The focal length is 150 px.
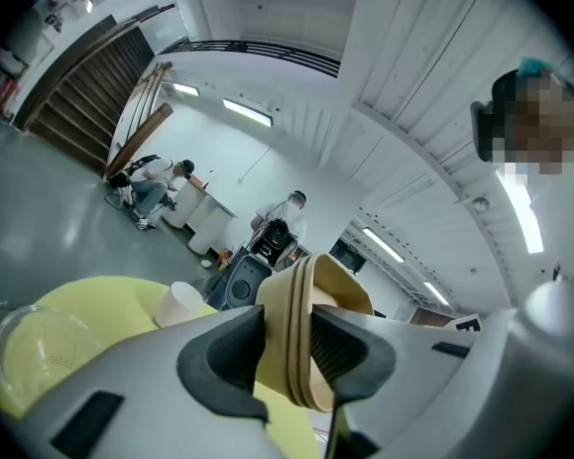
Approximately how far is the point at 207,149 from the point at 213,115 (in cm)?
95.2

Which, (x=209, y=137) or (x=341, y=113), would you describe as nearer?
(x=341, y=113)

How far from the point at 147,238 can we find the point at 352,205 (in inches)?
107.34

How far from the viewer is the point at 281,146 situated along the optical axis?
2465 millimetres

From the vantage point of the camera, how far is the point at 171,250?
4.312ft

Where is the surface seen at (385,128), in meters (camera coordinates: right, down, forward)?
(0.975, -1.007, 1.190)

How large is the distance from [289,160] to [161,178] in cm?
190.7

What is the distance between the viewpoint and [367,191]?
7.869 feet

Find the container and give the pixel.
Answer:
[297,326]

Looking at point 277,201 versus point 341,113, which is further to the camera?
point 277,201

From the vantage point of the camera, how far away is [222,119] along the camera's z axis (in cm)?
253.2

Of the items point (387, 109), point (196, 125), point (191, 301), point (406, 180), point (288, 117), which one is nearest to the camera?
point (191, 301)

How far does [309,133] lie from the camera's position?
7.113ft

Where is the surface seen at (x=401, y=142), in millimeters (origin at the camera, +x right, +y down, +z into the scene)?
(1145, -874, 1179)

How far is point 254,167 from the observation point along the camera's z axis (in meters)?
2.369

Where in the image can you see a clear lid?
[41, 343]

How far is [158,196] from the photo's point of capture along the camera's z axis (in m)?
1.269

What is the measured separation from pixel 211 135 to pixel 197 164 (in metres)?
0.682

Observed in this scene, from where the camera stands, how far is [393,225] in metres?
2.664
